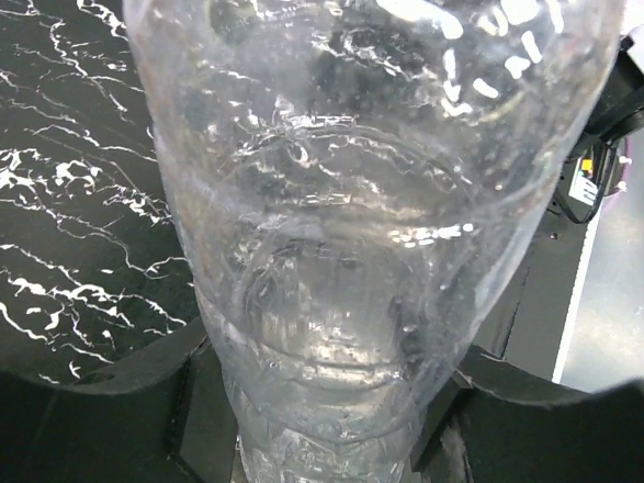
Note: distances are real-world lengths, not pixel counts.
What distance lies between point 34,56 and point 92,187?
17.3 centimetres

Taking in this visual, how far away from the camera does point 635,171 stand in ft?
1.836

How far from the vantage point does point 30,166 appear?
1.416 ft

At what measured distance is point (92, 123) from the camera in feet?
1.501

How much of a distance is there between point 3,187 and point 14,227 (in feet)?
0.149

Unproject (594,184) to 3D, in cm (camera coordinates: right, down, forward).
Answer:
(35.1, -7.3, 54.0)

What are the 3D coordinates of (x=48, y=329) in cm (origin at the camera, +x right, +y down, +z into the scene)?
(-24.6, 8.0, 38.5)

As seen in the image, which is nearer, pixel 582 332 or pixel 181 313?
pixel 181 313

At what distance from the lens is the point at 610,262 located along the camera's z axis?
50.5 centimetres

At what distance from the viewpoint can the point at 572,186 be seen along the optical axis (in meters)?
0.529

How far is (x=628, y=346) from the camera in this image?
1.548ft

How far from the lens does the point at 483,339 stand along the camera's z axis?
445 mm

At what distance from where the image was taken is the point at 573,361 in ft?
1.491

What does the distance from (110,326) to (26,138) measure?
0.217m

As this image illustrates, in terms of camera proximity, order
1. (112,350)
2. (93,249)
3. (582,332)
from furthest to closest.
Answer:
1. (582,332)
2. (93,249)
3. (112,350)

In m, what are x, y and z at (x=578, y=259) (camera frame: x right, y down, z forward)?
(0.304, 0.021, 0.496)

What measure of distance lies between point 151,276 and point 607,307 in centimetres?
50.2

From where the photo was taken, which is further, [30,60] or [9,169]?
[30,60]

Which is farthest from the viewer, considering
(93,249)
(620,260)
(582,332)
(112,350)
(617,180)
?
(617,180)

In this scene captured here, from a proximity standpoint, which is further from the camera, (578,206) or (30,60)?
(578,206)

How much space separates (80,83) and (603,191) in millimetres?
635

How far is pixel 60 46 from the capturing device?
0.481 meters

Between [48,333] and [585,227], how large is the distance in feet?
1.937
